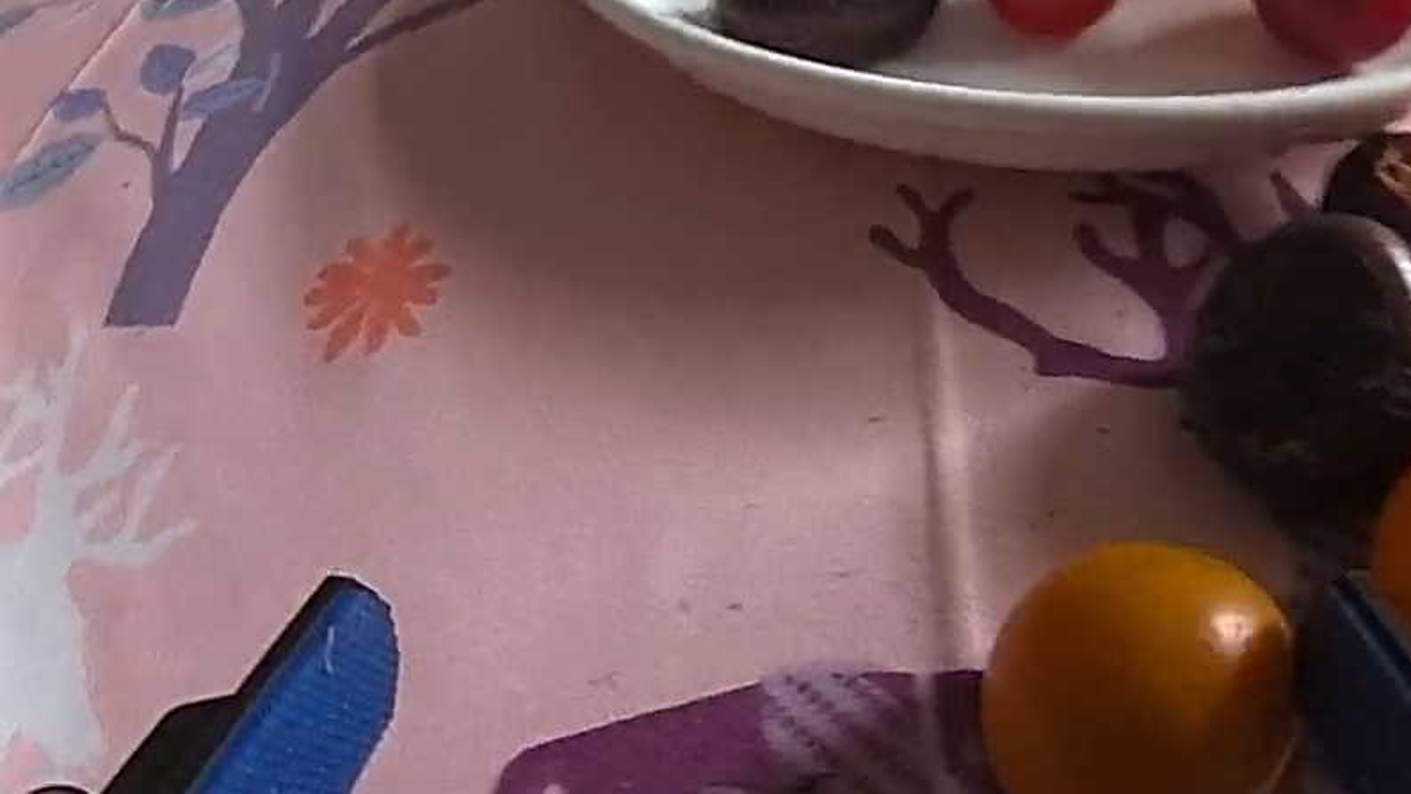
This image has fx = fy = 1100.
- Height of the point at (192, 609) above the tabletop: 0mm
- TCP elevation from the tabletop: 21mm
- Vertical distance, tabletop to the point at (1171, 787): 25mm
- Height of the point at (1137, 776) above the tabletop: 26mm
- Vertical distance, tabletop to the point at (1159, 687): 32mm
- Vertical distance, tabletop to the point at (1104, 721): 29mm
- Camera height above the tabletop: 139mm
